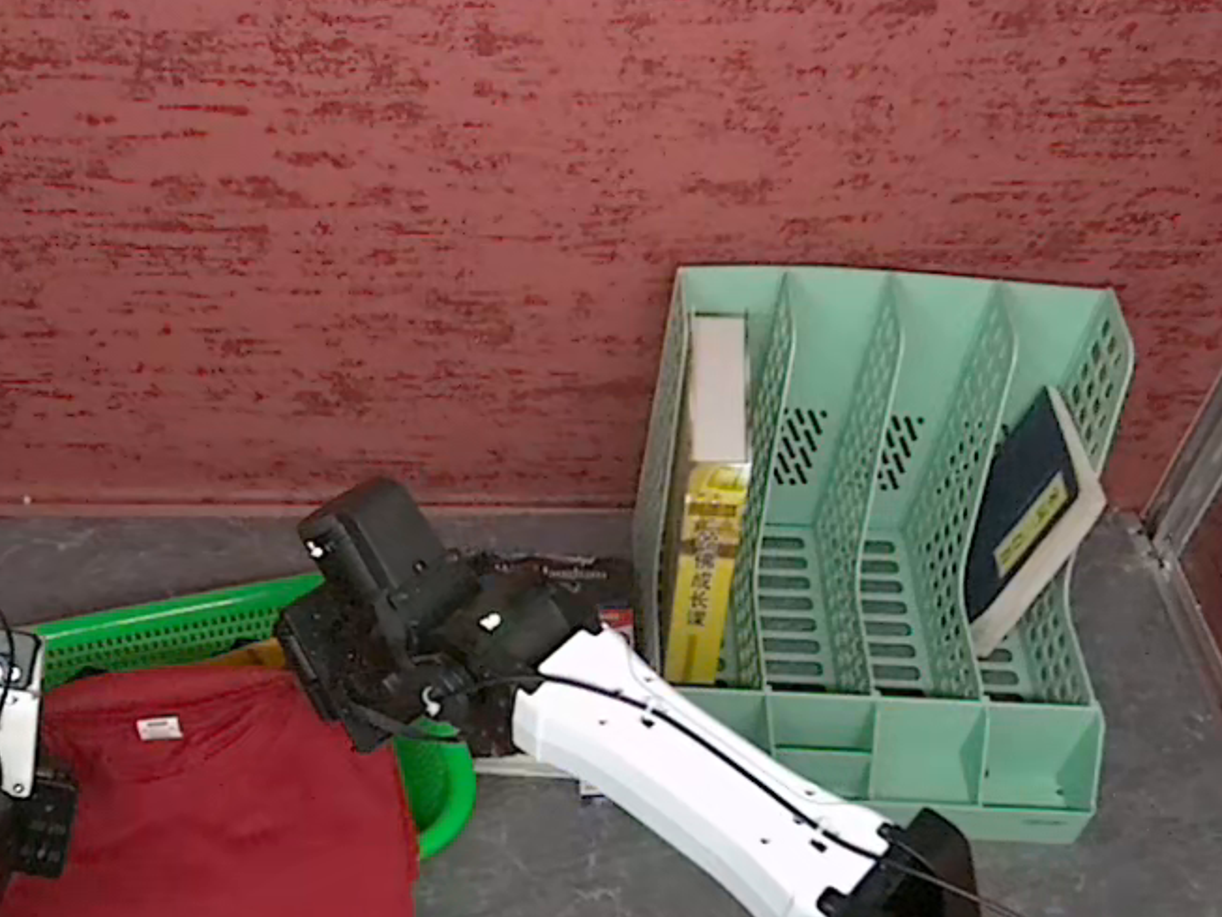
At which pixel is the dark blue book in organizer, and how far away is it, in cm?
(1039, 496), 104.8 cm
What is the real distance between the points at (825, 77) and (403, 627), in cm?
53.6
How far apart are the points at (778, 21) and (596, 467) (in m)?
0.42
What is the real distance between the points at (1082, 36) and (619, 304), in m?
0.37
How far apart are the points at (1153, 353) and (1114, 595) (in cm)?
21.0
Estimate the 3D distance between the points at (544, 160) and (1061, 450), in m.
0.45
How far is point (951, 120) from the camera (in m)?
0.97
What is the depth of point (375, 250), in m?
1.06
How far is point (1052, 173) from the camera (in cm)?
100.2
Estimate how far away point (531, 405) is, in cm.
117.8
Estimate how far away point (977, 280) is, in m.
1.04
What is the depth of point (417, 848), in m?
0.90
